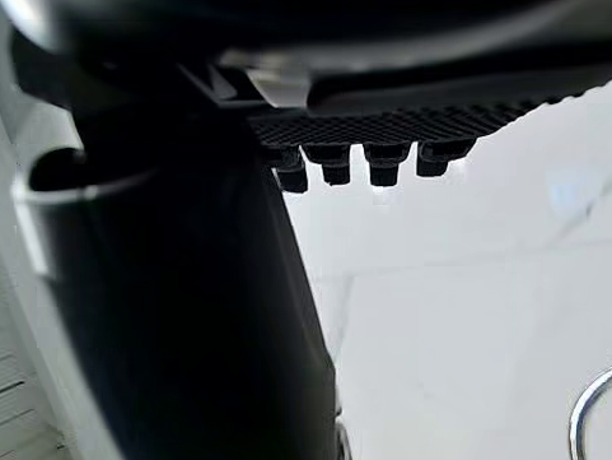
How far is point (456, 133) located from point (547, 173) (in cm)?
50.0

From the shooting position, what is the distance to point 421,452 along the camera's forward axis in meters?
0.726

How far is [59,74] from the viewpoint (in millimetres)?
48

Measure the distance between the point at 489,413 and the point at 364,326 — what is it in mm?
272

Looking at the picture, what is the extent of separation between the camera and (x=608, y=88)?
41.8cm

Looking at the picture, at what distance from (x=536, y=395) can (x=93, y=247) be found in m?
0.672

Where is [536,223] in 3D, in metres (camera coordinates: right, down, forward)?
(0.315, -0.009, 0.498)

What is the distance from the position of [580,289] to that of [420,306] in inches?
9.96

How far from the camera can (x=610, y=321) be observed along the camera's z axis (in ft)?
1.492

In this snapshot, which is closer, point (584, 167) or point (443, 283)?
point (584, 167)

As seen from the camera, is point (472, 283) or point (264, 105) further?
point (472, 283)

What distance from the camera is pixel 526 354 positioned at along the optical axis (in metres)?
0.541

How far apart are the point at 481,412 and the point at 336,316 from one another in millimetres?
333

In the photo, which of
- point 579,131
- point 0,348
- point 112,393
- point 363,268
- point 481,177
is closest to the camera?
point 112,393

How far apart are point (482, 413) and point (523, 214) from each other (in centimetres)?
35.0

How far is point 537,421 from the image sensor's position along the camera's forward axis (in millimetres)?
546

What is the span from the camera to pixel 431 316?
64.6 cm

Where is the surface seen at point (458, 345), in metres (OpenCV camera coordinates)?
(0.258, 0.197, 0.619)

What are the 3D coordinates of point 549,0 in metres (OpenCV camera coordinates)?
(0.027, -0.026, 0.042)

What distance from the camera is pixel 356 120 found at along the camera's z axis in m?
0.061

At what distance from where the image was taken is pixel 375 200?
68.0cm

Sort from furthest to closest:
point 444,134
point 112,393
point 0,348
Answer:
1. point 0,348
2. point 444,134
3. point 112,393
